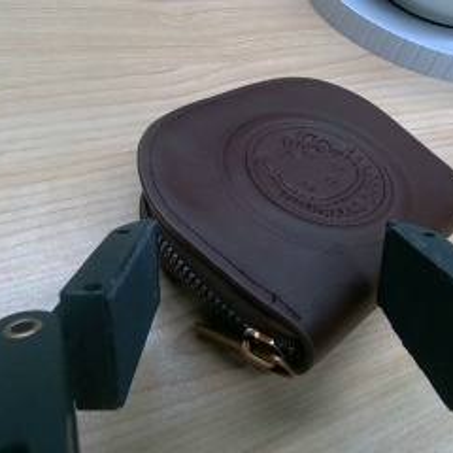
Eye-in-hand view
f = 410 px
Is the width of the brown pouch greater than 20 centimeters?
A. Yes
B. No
B

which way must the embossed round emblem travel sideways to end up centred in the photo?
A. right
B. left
B

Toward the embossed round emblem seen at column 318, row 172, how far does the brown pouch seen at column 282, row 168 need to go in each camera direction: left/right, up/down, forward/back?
1.2 centimeters to the right, 0.1 centimeters down, 0.2 centimeters forward

